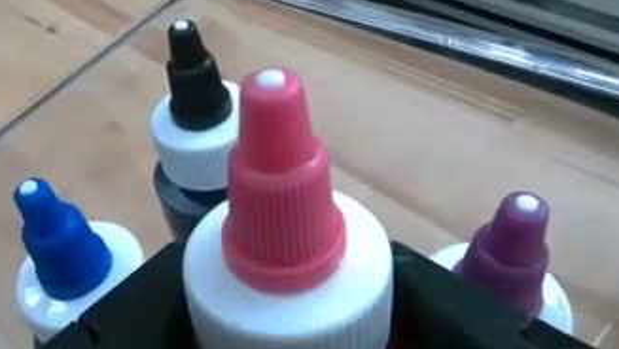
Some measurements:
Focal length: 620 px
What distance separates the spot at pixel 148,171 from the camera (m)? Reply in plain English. The camera sees the spot at pixel 148,171 at a depth of 0.273 metres.
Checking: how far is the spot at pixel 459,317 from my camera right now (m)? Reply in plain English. From the lens, the spot at pixel 459,317 is about 0.078 metres away.
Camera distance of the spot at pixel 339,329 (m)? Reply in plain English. The camera is separated from the spot at pixel 339,329 by 0.071 metres.
